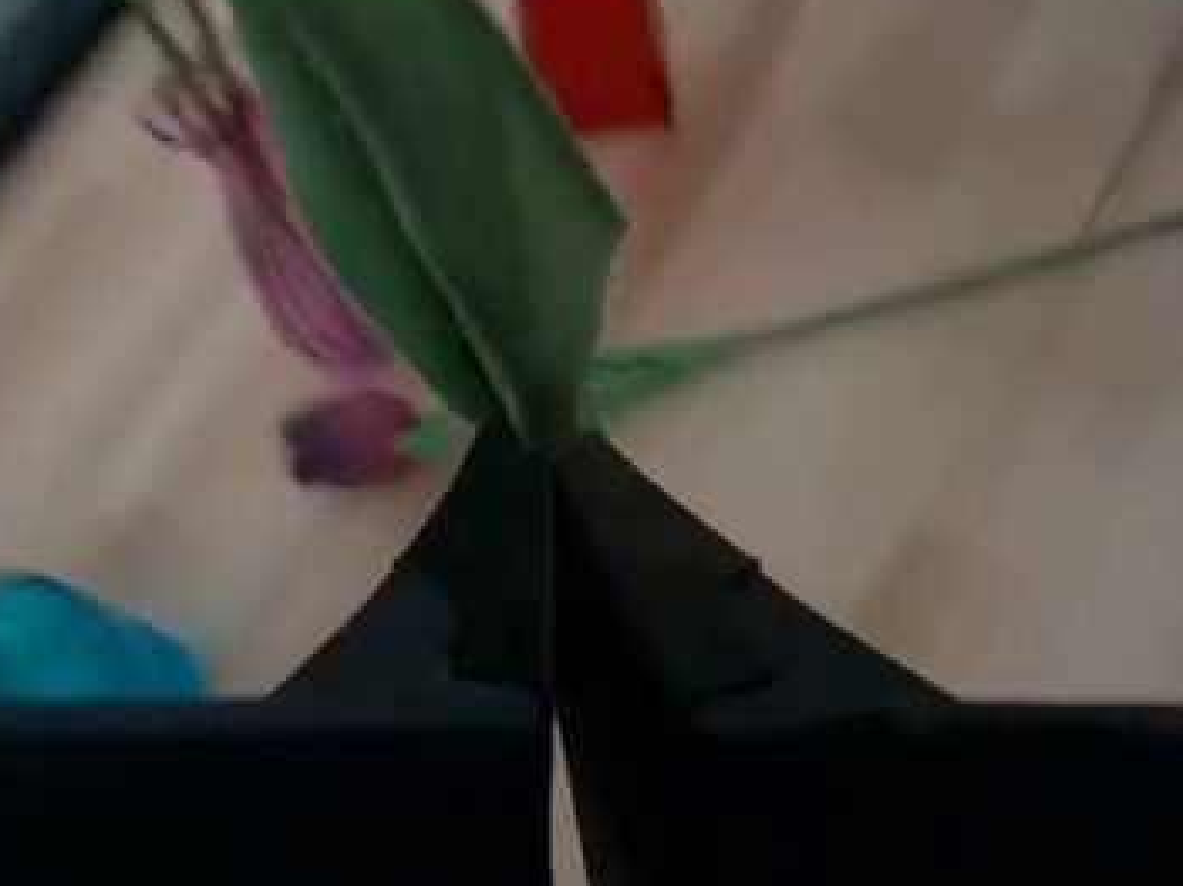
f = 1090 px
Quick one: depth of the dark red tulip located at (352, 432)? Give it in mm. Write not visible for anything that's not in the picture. about 369 millimetres
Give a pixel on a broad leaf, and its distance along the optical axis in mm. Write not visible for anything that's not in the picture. (513, 372), 103 millimetres
